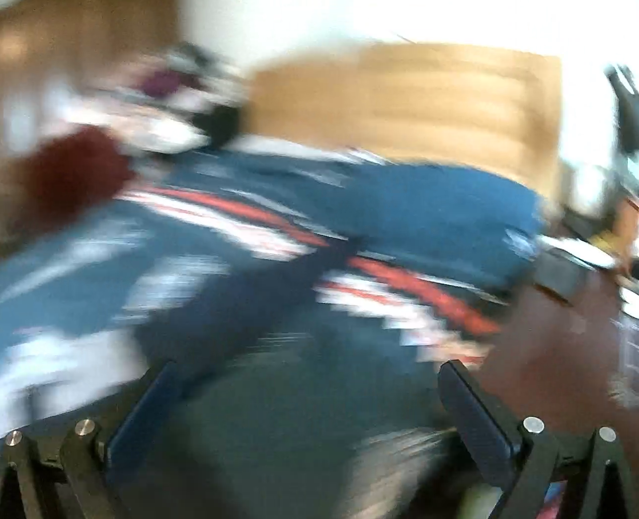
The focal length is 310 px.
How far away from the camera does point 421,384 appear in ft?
1.19

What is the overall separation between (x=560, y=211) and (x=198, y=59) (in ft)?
6.43

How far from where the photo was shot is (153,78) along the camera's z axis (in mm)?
1394

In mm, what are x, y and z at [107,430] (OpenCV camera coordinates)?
(-57, 45, 58)

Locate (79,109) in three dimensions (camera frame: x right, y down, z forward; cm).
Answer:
(-142.6, -94.2, 126.0)

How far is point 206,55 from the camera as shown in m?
1.48

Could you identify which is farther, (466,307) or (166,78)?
(166,78)

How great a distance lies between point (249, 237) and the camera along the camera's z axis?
2.326ft

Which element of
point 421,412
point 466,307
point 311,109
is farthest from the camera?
point 311,109

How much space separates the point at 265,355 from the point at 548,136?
85.9cm

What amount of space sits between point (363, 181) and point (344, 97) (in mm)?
595

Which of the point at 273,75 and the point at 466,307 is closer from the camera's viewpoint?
the point at 466,307

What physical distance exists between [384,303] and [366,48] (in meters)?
0.91

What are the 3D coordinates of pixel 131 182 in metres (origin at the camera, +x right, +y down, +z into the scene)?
(-0.970, -0.415, 1.348)

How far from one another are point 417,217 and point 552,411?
435 millimetres

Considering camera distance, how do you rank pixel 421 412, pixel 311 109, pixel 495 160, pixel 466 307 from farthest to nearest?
pixel 311 109
pixel 495 160
pixel 466 307
pixel 421 412

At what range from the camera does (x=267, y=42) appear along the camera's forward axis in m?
1.24

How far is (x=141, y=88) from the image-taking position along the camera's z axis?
1391 mm

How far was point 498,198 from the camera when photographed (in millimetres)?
548

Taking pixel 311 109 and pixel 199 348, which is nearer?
pixel 199 348

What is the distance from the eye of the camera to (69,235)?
933 millimetres

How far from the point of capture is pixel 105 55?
137.7 cm

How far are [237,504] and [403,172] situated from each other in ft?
2.15
